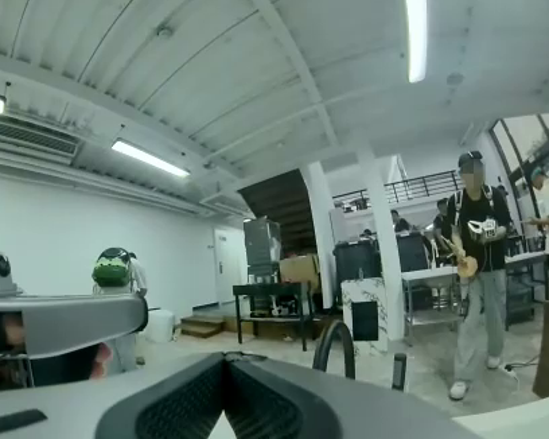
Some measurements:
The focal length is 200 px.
- nearest to cam (the point at 308,311|the point at 209,174): The point at 308,311.
- the point at 246,135 z distance from camera: 2.5 meters.
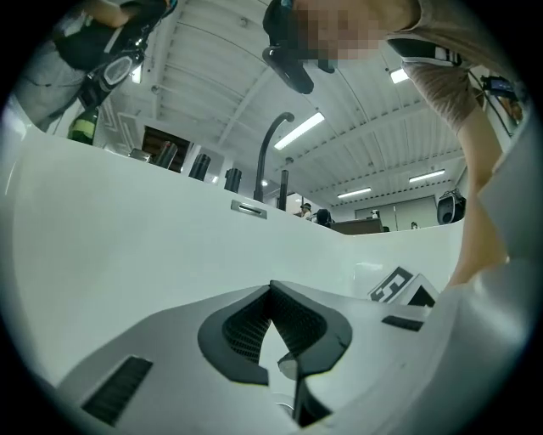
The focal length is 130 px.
- nearest to cam (the point at 332,210|the point at 288,230): The point at 288,230.
- the point at 172,268 z distance from camera: 0.2 meters.
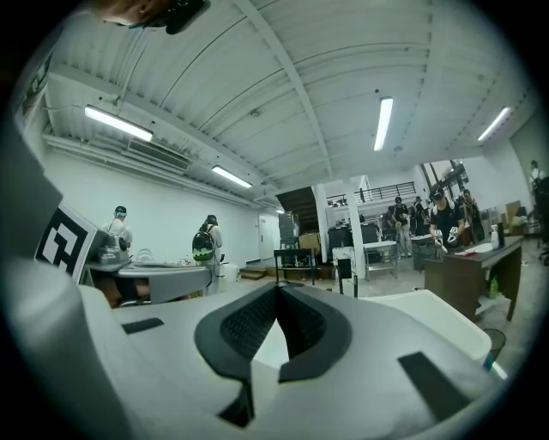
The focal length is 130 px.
- nearest to cam (the point at 162,230|the point at 183,113): The point at 183,113.
- the point at 352,118 z distance from camera: 1.6 meters.
